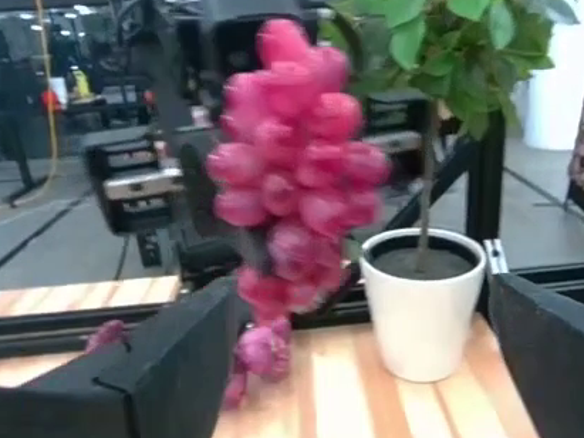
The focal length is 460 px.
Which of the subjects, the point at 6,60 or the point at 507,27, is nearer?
the point at 507,27

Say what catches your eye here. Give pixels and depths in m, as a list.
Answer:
- potted plant (424, 305): 0.449 m

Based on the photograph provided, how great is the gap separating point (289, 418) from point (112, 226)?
0.320 m

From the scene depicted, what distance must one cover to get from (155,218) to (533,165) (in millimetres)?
4226

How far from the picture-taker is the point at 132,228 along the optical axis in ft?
0.829

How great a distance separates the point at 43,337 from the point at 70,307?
3.25 inches

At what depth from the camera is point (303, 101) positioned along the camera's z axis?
0.170 metres

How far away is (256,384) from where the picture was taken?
53.0 cm

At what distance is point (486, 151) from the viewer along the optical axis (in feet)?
1.738

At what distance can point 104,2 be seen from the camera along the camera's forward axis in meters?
3.704

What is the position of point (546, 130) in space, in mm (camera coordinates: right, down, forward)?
(2240, -782, 3894)

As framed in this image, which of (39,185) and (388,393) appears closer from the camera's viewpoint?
(388,393)

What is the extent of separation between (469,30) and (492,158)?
0.253 meters

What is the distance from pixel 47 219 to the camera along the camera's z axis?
3559 millimetres

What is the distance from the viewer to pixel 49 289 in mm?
782

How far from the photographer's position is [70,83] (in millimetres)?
3844

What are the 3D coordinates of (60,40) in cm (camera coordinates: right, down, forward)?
(-184.3, -142.5, 376.6)

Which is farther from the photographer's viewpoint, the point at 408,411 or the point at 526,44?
the point at 408,411
